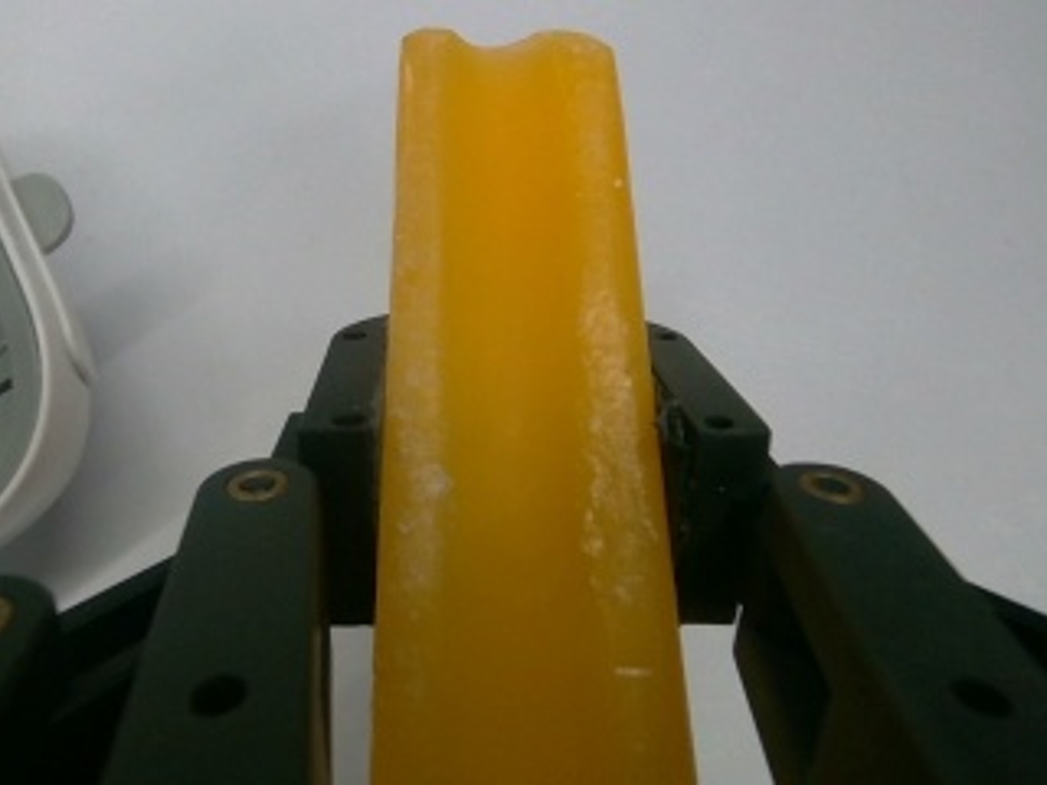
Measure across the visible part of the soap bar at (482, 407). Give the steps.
Actual span ≈ 3.2 cm
Opposite edges: (384, 407), (652, 407)
Span in the image = 652 − 384 = 268 px
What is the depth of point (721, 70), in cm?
25.2
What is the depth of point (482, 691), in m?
0.071
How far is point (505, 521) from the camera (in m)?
0.078
